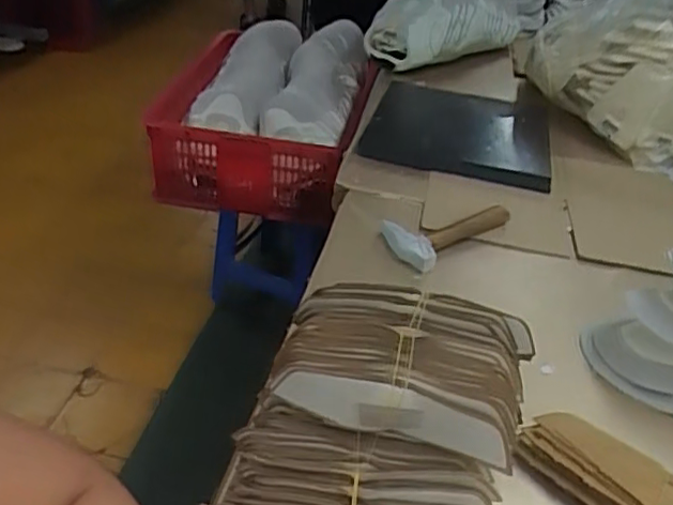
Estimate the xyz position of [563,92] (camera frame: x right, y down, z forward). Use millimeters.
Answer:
(411, -290, 1170)

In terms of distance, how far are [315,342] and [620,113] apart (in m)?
0.764

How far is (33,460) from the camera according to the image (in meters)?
0.301

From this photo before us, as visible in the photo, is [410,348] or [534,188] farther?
[534,188]

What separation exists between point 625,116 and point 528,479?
0.694 metres

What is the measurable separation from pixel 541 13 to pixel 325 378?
60.45 inches

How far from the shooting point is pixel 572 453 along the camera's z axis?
1.772ft

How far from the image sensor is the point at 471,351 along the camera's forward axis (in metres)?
0.526

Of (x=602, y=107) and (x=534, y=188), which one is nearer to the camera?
(x=534, y=188)

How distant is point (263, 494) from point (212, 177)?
0.921m

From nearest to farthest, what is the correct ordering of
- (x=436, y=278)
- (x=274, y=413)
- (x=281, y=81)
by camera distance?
(x=274, y=413) < (x=436, y=278) < (x=281, y=81)

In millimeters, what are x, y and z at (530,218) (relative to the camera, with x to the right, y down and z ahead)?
(265, -46, 885)

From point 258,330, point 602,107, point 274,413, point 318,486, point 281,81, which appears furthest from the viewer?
point 258,330

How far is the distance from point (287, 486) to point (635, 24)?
978 mm

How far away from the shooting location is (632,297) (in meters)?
0.686

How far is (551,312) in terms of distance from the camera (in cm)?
80.0

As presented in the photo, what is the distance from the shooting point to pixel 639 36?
3.577 feet

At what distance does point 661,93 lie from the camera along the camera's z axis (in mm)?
1036

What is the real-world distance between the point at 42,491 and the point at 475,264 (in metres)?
0.620

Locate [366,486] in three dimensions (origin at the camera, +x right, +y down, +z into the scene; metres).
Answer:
(0.022, 0.170, 0.474)

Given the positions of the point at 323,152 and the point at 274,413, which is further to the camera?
the point at 323,152

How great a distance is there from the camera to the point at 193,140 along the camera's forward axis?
4.151ft

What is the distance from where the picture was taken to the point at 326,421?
0.516 m
